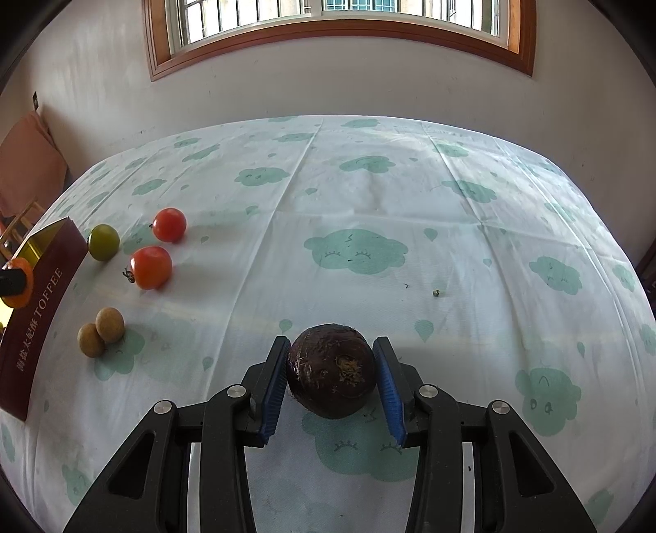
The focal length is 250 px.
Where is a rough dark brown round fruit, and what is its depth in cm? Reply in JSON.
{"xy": [331, 369], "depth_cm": 9.3}
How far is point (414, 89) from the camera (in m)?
0.636
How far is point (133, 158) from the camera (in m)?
0.401
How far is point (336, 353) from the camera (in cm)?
9.7
